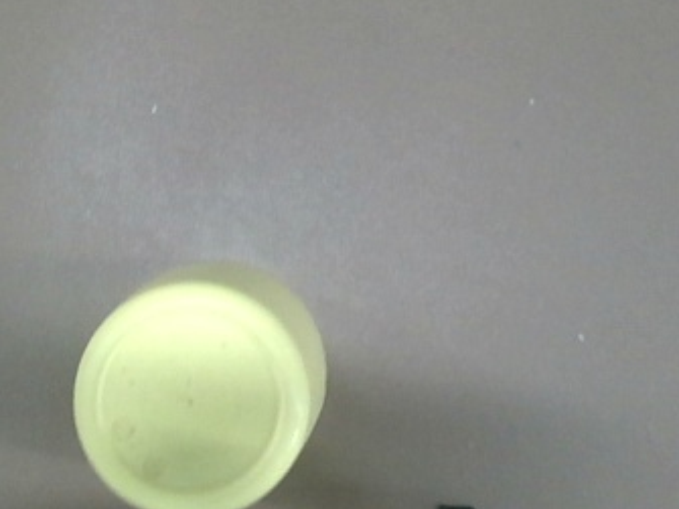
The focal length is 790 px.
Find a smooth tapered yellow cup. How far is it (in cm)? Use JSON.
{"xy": [201, 378], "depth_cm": 18.1}
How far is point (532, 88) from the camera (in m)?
0.270
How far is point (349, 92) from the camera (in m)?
0.271
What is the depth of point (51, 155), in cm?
27.0
